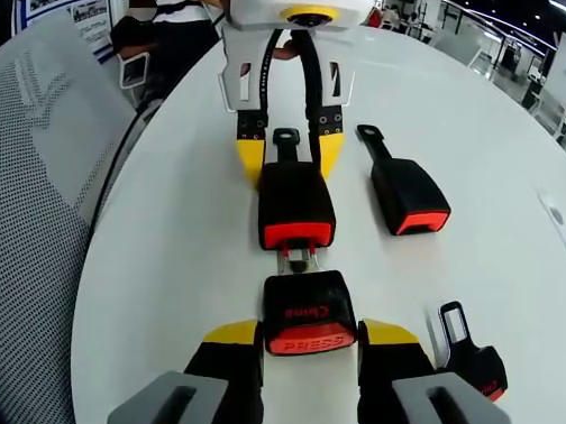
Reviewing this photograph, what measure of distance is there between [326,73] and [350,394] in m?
0.213

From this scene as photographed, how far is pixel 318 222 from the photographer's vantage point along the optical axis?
0.148 m

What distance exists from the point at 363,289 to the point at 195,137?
239 millimetres

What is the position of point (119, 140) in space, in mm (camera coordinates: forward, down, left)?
(242, -92, 210)

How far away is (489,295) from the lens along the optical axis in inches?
5.26

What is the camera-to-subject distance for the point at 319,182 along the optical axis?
17.3cm

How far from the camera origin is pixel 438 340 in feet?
0.388

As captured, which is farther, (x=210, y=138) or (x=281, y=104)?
(x=281, y=104)

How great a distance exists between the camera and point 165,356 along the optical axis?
0.116 m

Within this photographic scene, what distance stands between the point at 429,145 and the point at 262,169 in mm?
223

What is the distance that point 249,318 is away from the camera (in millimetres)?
135

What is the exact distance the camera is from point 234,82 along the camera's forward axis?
0.146 meters

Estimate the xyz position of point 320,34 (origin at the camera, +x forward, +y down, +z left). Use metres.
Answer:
(0.134, -0.128, -0.024)

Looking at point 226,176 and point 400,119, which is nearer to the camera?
point 226,176

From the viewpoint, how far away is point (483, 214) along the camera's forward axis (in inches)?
7.40

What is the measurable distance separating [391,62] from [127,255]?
2.266 ft

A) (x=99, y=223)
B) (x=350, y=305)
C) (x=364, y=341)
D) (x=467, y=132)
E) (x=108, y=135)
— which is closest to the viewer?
(x=364, y=341)

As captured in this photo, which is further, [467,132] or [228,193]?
[467,132]

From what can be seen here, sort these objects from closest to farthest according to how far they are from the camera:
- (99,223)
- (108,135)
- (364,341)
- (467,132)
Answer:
(364,341)
(99,223)
(108,135)
(467,132)

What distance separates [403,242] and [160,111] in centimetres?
37.0

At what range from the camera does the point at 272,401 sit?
10.2cm

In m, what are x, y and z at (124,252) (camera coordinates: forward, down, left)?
(0.162, 0.032, 0.131)

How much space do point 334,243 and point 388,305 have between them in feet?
0.194
